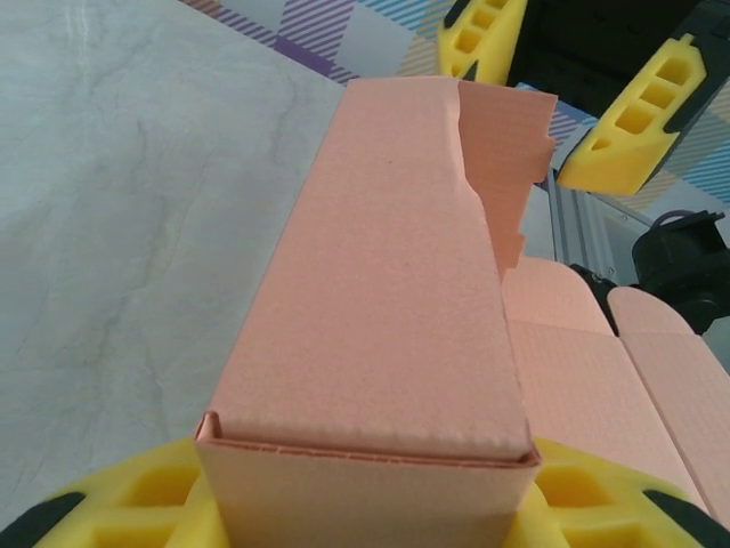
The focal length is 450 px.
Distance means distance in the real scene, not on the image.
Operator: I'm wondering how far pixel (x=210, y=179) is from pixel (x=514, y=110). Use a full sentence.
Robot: As the crow flies, pixel (x=514, y=110) to pixel (x=210, y=179) is 29.9 cm.
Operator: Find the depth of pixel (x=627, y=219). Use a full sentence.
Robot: From the lens, pixel (x=627, y=219) is about 66.6 cm away.
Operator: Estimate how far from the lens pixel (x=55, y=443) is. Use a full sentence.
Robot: From the look of it, pixel (x=55, y=443) is 24.0 cm from the camera.
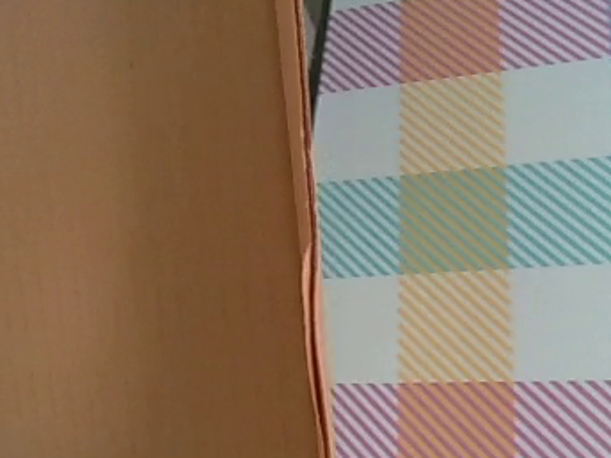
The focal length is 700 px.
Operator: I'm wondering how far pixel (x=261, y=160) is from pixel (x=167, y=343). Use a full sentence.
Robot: As the crow flies, pixel (x=167, y=343) to pixel (x=261, y=160) is 3.4 cm.
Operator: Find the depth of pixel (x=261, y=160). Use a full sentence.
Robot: From the lens, pixel (x=261, y=160) is about 11.4 cm away.
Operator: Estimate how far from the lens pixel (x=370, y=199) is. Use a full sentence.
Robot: From the look of it, pixel (x=370, y=199) is 59.0 cm from the camera.
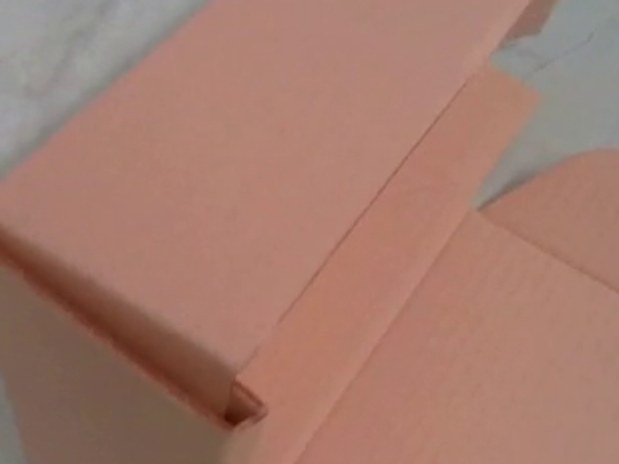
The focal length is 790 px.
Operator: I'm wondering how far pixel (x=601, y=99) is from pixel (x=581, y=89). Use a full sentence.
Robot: As the crow flies, pixel (x=581, y=89) to pixel (x=601, y=99) is 0.7 cm.
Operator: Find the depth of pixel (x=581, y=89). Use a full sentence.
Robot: From the lens, pixel (x=581, y=89) is about 29.3 cm away.
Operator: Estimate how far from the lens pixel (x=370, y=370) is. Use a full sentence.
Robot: From the look of it, pixel (x=370, y=370) is 20.5 cm from the camera.
